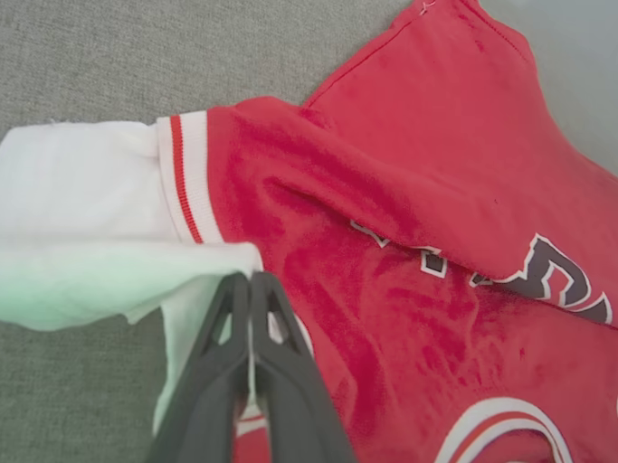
| the spot at 391,118 or the spot at 403,385 farther away | The spot at 391,118 |
| the jersey seen at 448,169 or the spot at 494,394 farther away | The jersey seen at 448,169 |
| the spot at 580,386 or the spot at 576,61 farther away | The spot at 576,61 |
| the spot at 323,343 or the spot at 480,151 farther away | The spot at 480,151 |
| Euclidean distance the jersey seen at 448,169 to the spot at 323,343 | 12.7 cm |
